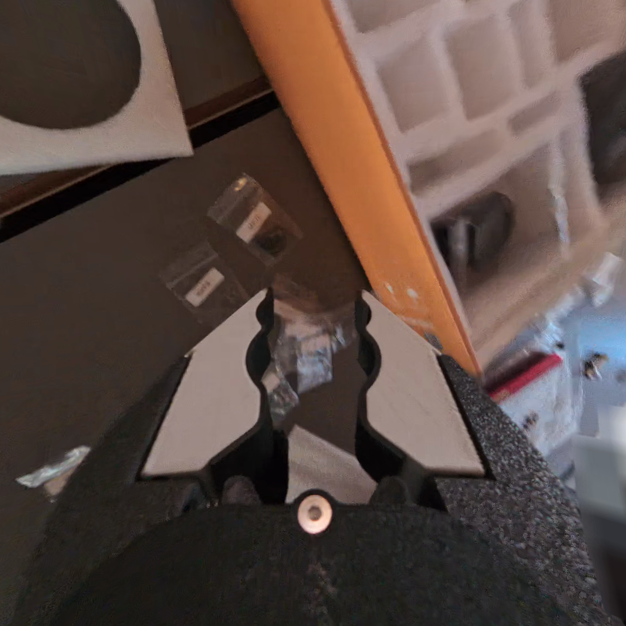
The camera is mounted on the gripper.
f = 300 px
depth of the box at 348,158
(in cm) That's 18.5 centimeters.
Point 507,40 is less than 50 centimeters from camera, true? Yes
At what distance from the camera does point 589,61 appear, in cm? Looks like 22.5 centimeters.
What is the depth value of point 455,396, in cm? 7.8 centimeters, roughly.
Tell me the distance from the camera to point 56,116. (in cm) I'd estimate 17.4 centimeters.
Could you estimate how far point 489,332 is from the camera, in cm? Its depth is about 21.9 centimeters.
What's the camera's distance to point 313,156, in cm? It's 21.6 centimeters away.
